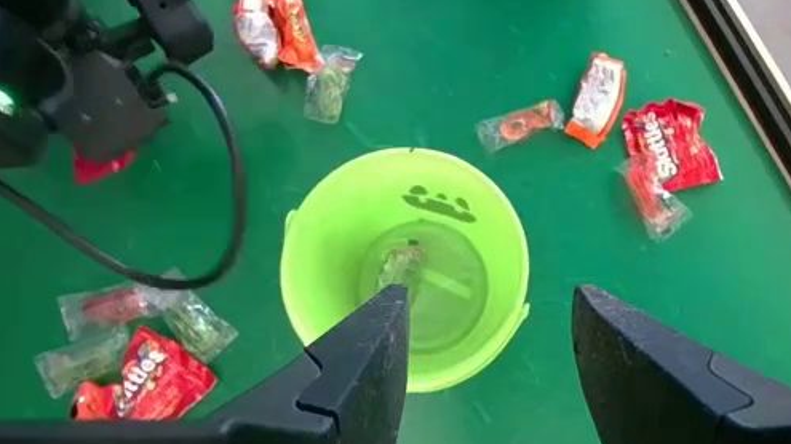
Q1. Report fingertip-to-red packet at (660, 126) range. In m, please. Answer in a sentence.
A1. The gap is 0.376 metres.

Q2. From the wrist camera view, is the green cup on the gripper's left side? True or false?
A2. True.

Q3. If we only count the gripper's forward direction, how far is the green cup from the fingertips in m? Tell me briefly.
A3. Approx. 0.265 metres.

